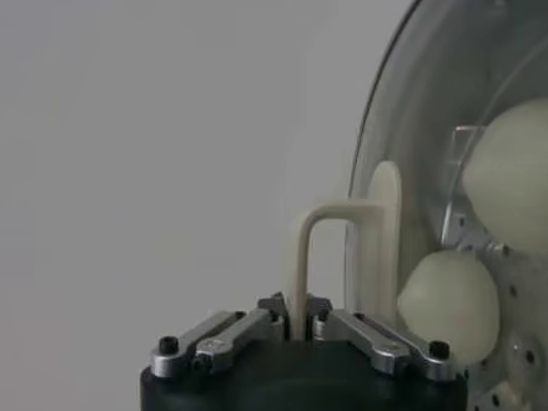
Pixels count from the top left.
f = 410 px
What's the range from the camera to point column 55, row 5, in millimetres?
457 millimetres
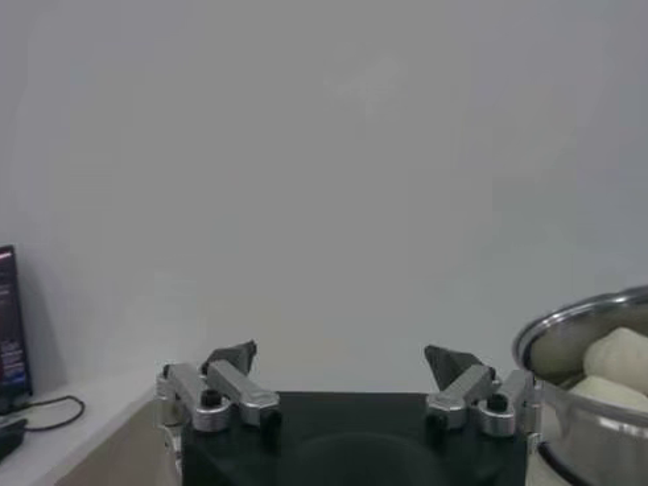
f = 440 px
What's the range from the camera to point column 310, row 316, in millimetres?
685 millimetres
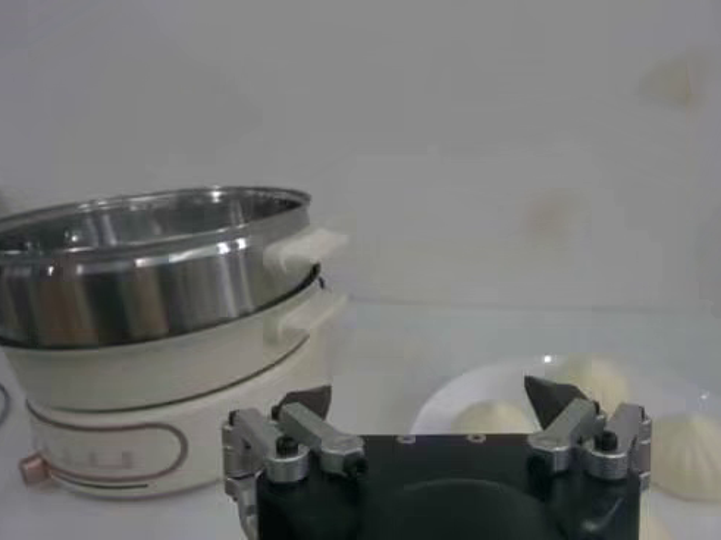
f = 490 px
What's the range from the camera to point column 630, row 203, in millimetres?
654 millimetres
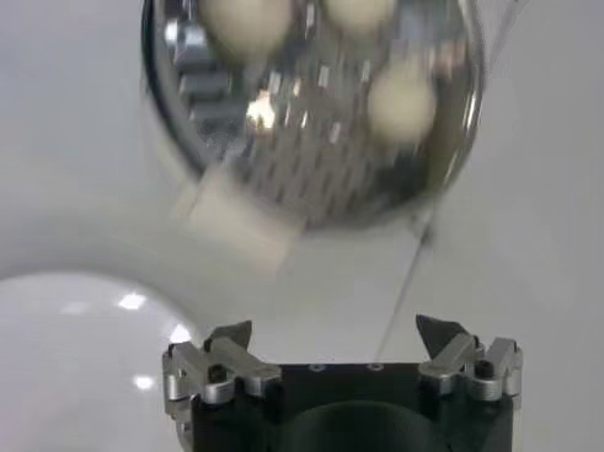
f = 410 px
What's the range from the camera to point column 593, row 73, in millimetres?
519 millimetres
